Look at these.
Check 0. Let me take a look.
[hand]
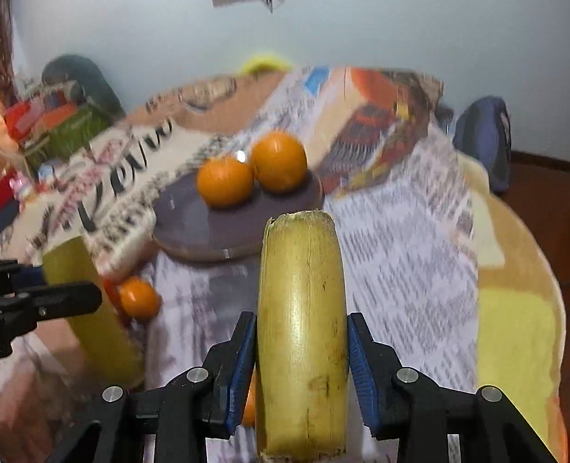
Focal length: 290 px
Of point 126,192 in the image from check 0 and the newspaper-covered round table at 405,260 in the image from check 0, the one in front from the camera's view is the newspaper-covered round table at 405,260 in the image from check 0.
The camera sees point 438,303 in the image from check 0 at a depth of 19.9 centimeters.
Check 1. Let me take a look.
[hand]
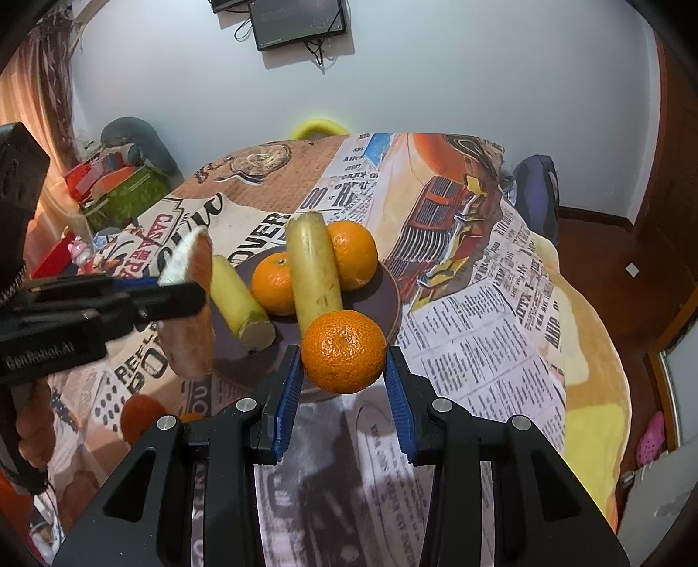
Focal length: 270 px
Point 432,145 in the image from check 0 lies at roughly 37.2 centimeters from the camera.
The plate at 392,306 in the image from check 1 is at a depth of 23.4 centimeters.
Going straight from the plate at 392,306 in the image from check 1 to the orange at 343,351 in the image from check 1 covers 13.8 centimeters.
